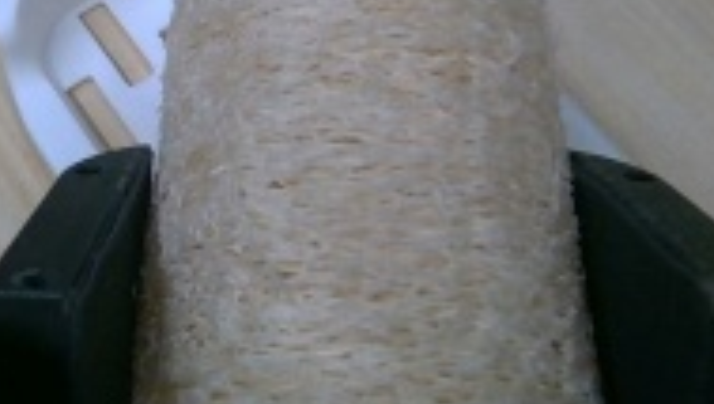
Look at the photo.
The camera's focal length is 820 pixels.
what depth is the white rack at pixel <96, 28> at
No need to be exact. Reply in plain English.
Around 134 millimeters.
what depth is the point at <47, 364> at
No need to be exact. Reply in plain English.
Around 65 millimeters.
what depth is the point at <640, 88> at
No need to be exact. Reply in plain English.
Around 143 millimeters.
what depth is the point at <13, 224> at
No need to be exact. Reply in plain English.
Around 124 millimeters.
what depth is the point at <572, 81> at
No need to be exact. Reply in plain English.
Around 142 millimeters.
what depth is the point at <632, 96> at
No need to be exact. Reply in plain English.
Around 142 millimeters.
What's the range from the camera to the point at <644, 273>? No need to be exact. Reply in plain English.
Somewhere near 77 millimeters.
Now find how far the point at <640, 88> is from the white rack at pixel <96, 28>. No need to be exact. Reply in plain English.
93 millimeters
